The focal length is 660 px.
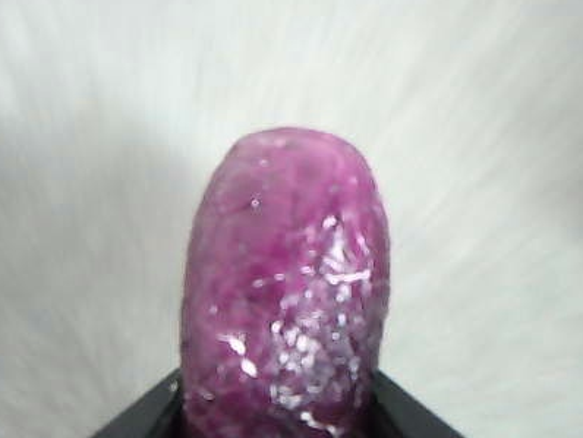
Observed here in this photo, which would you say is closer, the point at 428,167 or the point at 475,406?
the point at 475,406

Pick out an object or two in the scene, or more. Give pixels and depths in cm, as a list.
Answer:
- eggplant (283, 337): 9.5 cm

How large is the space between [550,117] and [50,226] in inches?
9.04

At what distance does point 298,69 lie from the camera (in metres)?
0.32

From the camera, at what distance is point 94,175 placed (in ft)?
0.98

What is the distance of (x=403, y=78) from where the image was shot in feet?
1.03

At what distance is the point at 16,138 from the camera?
304mm

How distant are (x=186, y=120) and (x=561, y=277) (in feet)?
0.59

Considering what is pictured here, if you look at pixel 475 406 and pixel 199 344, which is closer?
pixel 199 344

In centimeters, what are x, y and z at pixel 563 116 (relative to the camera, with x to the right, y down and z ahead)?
(12.3, -4.6, 30.9)

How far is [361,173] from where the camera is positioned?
10.7cm

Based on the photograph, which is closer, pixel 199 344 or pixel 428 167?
pixel 199 344

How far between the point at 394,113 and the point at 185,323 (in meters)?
0.23

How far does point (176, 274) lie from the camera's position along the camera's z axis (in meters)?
0.29

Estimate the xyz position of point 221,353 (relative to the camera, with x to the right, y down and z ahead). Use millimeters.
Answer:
(-10, 20, 96)

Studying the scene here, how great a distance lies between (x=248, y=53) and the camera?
31.9 cm

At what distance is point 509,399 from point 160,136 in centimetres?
18.9

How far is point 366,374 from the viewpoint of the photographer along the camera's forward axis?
103 mm
